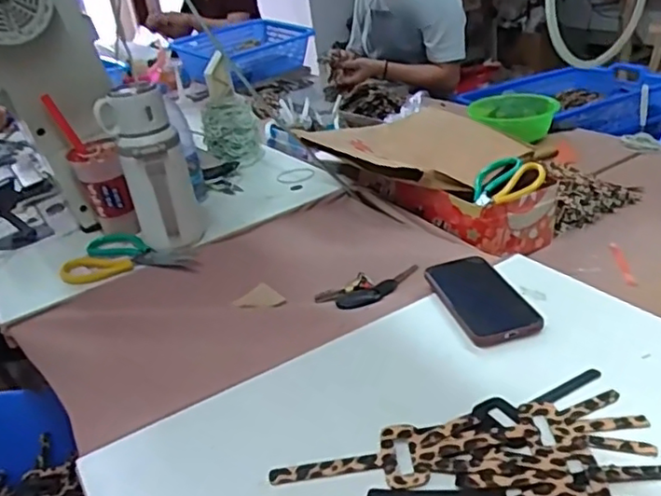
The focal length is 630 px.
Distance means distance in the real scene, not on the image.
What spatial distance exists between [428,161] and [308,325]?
15.54 inches

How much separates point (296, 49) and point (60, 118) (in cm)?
157.9

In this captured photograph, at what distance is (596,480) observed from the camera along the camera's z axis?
455mm

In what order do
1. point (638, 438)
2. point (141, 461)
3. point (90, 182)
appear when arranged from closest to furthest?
point (638, 438), point (141, 461), point (90, 182)

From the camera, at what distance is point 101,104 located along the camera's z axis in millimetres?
792

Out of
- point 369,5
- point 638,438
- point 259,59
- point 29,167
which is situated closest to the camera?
point 638,438

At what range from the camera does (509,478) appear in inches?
18.33

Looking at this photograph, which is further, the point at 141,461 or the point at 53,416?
the point at 53,416

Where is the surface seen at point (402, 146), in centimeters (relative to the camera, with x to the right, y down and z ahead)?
(11.8, -16.6, 103.5)

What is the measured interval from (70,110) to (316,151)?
1.229 ft

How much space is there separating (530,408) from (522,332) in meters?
0.106

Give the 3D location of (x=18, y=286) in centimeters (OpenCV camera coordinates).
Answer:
(-41.5, 5.2, 86.7)

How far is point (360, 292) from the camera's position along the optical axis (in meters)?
0.766

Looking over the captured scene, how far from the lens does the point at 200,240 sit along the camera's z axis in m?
0.894

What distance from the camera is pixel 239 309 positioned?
79.1cm

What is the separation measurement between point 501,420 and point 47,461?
2.229 ft

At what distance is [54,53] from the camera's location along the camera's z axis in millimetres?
846

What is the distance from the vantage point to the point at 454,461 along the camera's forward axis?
0.488m

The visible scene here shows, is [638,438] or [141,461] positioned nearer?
[638,438]

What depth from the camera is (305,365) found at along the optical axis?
629 millimetres

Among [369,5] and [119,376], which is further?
[369,5]

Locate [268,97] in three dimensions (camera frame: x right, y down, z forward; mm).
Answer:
(-179, -435, 1842)

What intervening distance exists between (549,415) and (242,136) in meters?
0.789
